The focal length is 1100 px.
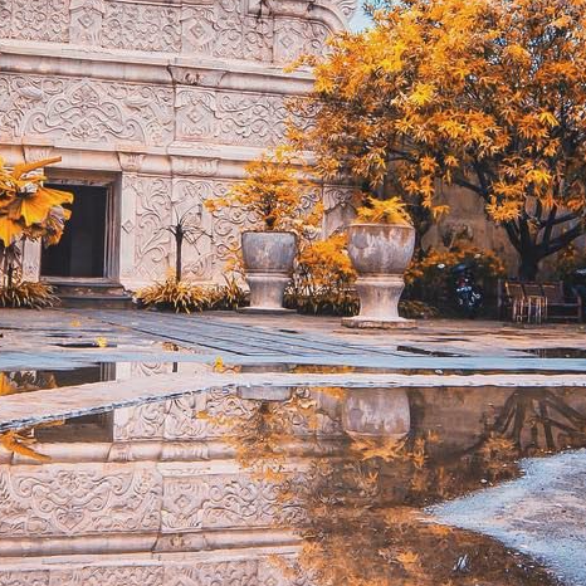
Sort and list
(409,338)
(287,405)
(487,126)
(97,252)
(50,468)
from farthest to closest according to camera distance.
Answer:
1. (97,252)
2. (487,126)
3. (409,338)
4. (287,405)
5. (50,468)

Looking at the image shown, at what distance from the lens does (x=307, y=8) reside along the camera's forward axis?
21.8m

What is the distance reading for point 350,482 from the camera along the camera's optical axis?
4.37m

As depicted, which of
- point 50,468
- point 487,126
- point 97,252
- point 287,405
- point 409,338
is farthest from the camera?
point 97,252

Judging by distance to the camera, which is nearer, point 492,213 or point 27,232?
point 27,232

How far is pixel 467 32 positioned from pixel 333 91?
98.1 inches

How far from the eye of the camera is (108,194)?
21194mm

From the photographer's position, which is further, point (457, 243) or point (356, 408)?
point (457, 243)

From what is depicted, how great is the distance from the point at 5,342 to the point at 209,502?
6.94 m

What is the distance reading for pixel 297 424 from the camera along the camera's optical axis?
5.88m

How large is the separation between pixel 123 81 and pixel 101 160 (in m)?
1.59

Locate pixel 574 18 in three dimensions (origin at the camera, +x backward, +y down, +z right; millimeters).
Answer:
(-17947, -4369, 4426)

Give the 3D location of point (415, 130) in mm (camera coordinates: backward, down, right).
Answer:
(-18272, -2669, 1982)

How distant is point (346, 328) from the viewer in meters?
15.2

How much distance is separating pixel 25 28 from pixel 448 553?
18505 mm

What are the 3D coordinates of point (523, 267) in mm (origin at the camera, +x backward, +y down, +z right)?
(-19838, -463, 4003)

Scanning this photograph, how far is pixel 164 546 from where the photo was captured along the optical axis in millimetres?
3208

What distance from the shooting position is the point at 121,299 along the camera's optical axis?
783 inches

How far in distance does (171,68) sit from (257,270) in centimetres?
508

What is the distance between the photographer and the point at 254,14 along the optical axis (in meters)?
21.6

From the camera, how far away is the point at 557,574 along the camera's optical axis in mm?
3229

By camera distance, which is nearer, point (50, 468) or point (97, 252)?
point (50, 468)

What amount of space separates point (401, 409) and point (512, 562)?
343 cm
